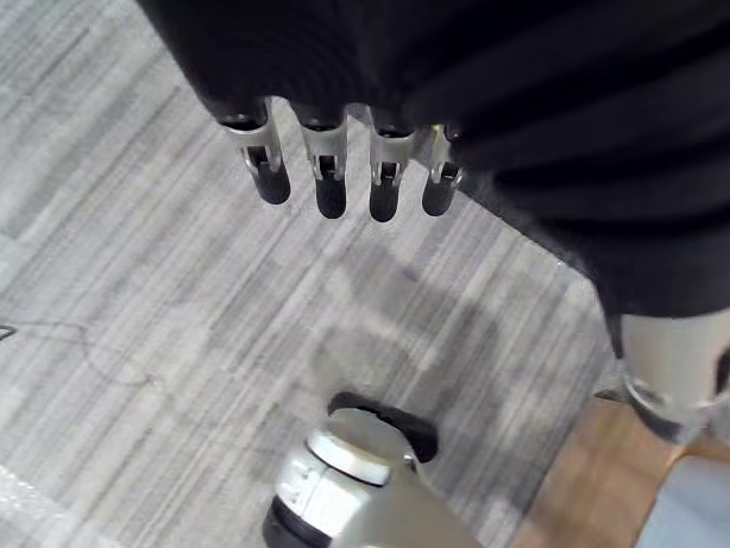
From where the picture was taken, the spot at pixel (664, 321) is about 8.7 centimeters away.
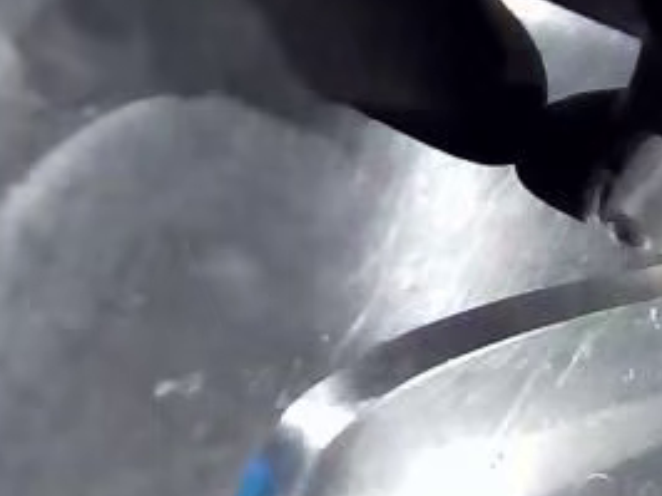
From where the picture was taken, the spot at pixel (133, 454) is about 10.5 centimeters away.
